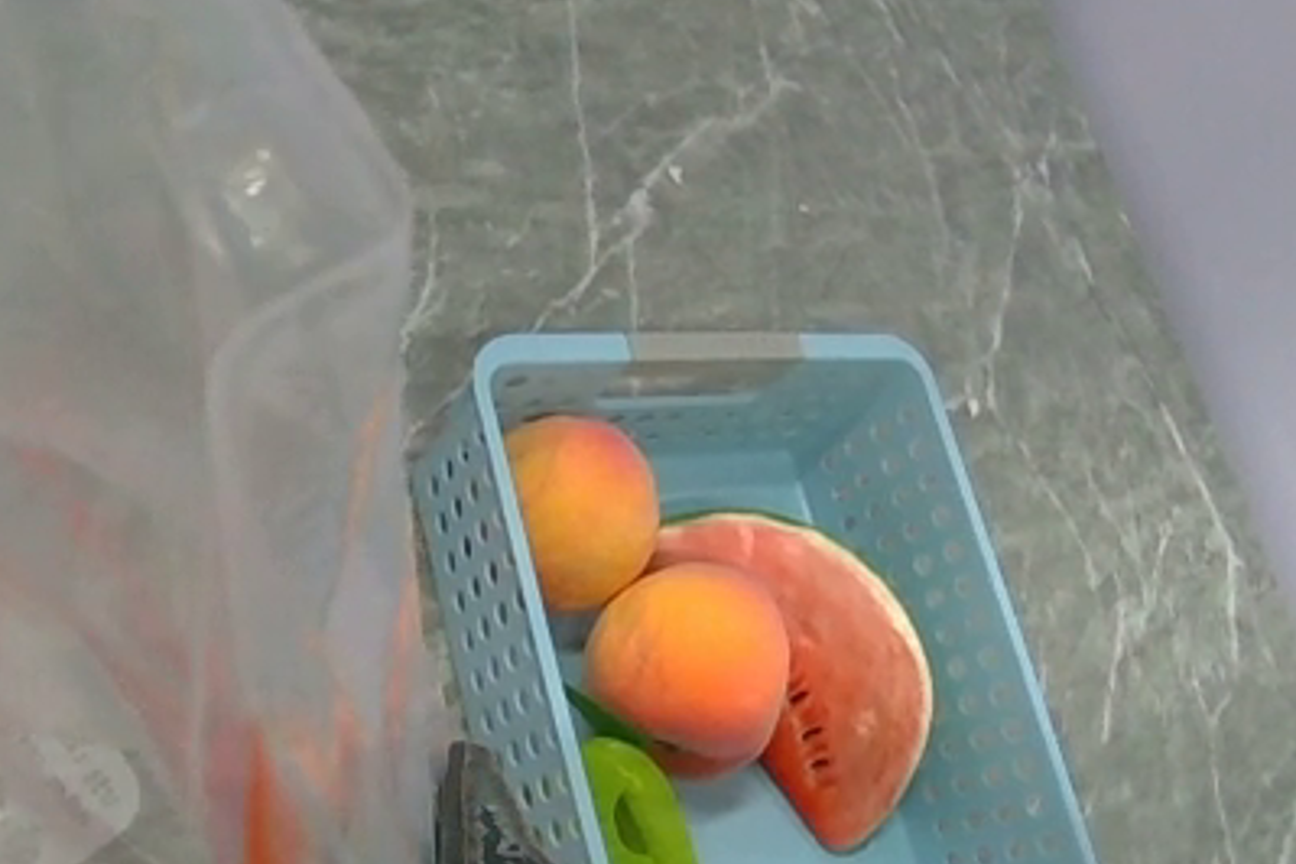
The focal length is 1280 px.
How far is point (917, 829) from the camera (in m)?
0.53
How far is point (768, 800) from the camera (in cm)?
51.3
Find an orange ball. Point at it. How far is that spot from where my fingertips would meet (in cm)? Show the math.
Where the fingertips would meet: at (511, 773), depth ≈ 14.9 cm
Orange ball: at (579, 472), depth ≈ 43.9 cm
Forward = object depth - fingertip depth = 43.9 - 14.9 = 29.0 cm
Right of the fingertips ≈ 2.6 cm
Down from the fingertips ≈ -6.7 cm
Total distance = sqrt(forward^2 + right^2 + down^2) = sqrt(29.0^2 + 2.6^2 + (-6.7)^2) = 29.9 cm
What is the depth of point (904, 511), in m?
0.52
